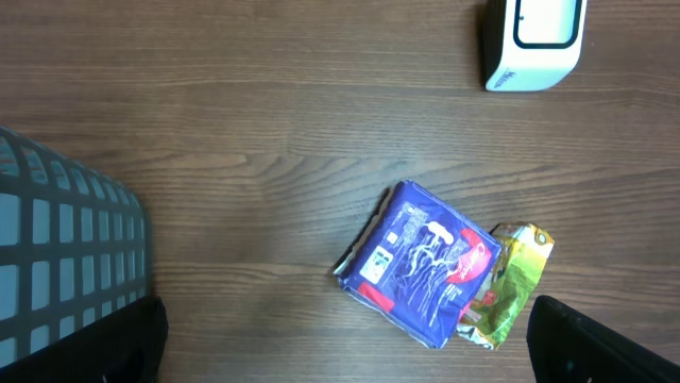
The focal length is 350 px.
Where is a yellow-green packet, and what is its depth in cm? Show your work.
Location: (485, 325)
Edge pixels: (478, 344), (529, 224)
Size in the image = √((529 − 478)² + (344 − 224)²) = 130 px
Actual size ≈ 13.4 cm
Depth = focal length × actual size / size in the image = 350 × 13.4 / 130 = 36.1 cm
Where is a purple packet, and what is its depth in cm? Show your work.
Location: (417, 265)
Edge pixels: (385, 315), (455, 210)
Size in the image = √((455 − 385)² + (315 − 210)²) = 126 px
Actual size ≈ 12.6 cm
Depth = focal length × actual size / size in the image = 350 × 12.6 / 126 = 35.0 cm
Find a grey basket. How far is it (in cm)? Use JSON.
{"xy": [74, 218], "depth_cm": 23.1}
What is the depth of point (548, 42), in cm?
36.8
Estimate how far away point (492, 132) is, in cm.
42.4
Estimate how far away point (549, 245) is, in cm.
35.8
